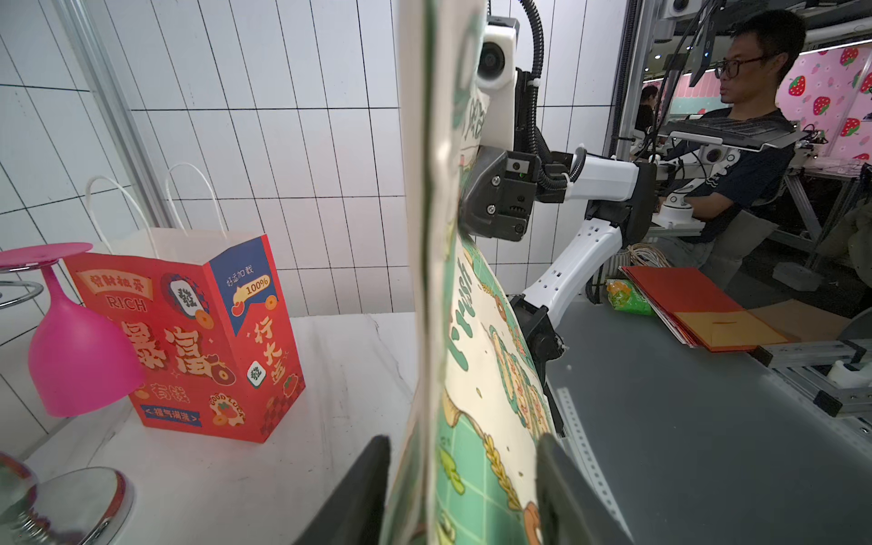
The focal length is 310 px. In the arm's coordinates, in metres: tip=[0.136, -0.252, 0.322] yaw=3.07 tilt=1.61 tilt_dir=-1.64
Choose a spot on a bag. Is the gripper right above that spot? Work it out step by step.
Bag: pixel (186, 288)
Spot straight below the gripper: (452, 447)
Offset right in the image ≈ -0.314 m
Offset up in the image ≈ 0.252 m
Image right, in the arm's axes = (cos(yaw), sin(yaw)) = (cos(3.07), sin(3.07)) = (-0.997, 0.072)
Image up, in the arm's axes = (-sin(yaw), cos(yaw)) = (-0.072, -0.997)
Move = offset right · image right + offset up · image up = -0.314 · (-0.997, 0.072) + 0.252 · (-0.072, -0.997) = (0.295, -0.274) m
New position = tip + move = (0.136, -0.252) + (0.295, -0.274) = (0.431, -0.526) m
Length of the move = √(0.295² + (-0.274)²) = 0.403 m
Lined up (within 0.02 m)? 0.403 ≥ 0.02, so no
